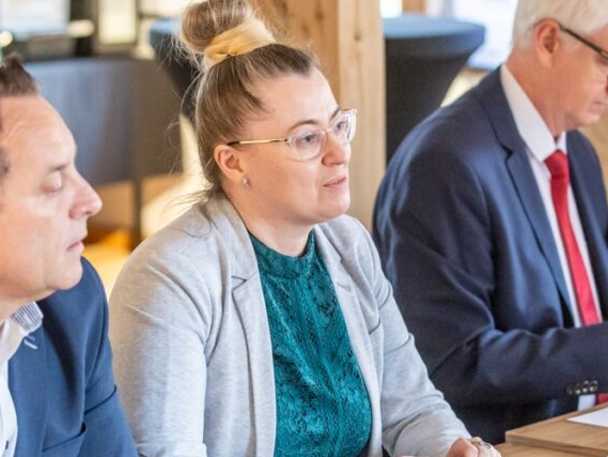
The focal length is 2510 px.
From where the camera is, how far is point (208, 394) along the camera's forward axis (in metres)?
3.70

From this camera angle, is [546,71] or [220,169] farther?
[546,71]

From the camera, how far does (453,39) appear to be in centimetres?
691

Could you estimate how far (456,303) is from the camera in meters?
4.79

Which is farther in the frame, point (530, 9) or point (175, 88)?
point (175, 88)

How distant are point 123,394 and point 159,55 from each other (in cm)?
434

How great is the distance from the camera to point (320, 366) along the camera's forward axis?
153 inches

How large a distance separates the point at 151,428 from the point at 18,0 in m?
8.63

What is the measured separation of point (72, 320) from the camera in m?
3.19

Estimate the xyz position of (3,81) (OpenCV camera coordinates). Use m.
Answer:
(-0.35, -0.17, 2.94)

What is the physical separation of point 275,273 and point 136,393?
416mm

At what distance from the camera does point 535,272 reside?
496 cm

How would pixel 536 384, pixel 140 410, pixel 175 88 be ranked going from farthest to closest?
1. pixel 175 88
2. pixel 536 384
3. pixel 140 410

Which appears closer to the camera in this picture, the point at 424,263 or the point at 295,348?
the point at 295,348

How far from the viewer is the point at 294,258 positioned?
155 inches

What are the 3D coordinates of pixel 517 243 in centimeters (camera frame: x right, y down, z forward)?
(42, 3, 493)

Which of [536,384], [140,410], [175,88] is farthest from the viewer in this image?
[175,88]

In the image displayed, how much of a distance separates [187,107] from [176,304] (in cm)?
82

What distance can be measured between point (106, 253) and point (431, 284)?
283 inches

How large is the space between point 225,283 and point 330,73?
5.16 ft

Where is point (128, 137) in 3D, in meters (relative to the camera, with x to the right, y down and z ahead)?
(-0.82, -0.42, 11.70)

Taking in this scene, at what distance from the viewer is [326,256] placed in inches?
158

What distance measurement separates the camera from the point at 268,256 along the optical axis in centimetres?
387
